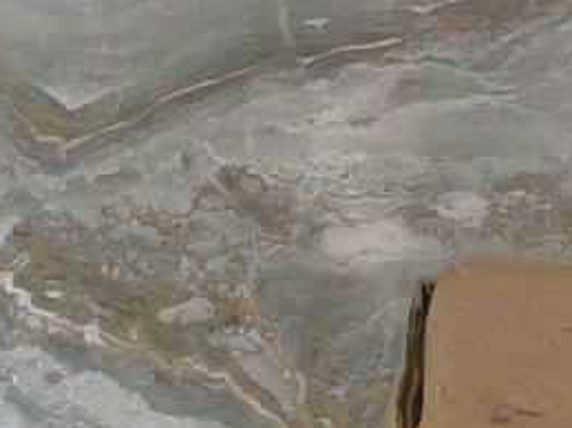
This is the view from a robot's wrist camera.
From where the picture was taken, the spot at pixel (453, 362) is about 7.9 cm away.
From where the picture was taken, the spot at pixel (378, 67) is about 30.5 cm away.
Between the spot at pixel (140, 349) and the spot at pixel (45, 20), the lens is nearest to the spot at pixel (140, 349).
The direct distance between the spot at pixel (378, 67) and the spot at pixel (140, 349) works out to 12.5 cm.
